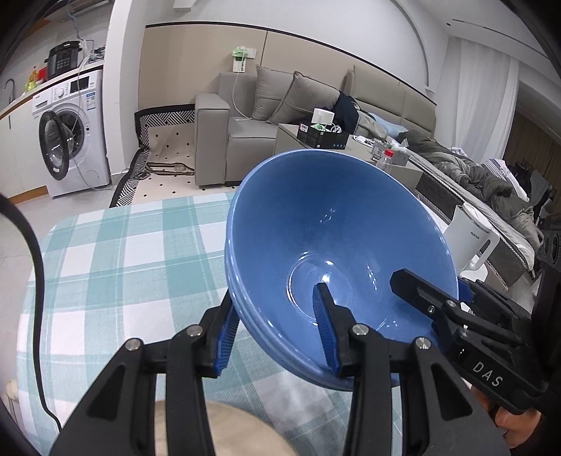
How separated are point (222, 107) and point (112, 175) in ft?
3.01

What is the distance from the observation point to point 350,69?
1.66m

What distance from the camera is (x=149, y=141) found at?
5.048 ft

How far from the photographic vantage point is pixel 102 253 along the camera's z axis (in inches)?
11.51

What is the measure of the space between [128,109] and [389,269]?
1.73 metres

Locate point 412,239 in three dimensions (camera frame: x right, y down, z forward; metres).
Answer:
(0.117, 0.005, 0.162)

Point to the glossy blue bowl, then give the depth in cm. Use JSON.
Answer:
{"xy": [336, 253], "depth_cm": 19.4}

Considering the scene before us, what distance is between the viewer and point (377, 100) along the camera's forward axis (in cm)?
185.8

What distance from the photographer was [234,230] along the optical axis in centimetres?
10.5

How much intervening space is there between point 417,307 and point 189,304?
0.902 feet

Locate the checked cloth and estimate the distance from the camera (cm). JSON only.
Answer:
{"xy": [116, 266], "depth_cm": 28.4}

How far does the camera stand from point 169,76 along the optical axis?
4.067 ft

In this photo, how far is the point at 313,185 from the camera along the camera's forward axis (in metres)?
0.17

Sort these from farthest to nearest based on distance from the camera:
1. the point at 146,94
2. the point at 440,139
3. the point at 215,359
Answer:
the point at 440,139 → the point at 146,94 → the point at 215,359

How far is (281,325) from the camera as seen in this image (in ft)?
0.42

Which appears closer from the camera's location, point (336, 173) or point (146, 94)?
point (336, 173)

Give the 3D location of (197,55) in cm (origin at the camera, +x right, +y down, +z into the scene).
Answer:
(-65.9, -142.9, 120.1)

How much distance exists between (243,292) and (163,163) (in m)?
1.75

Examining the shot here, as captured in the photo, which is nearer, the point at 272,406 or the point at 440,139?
the point at 272,406
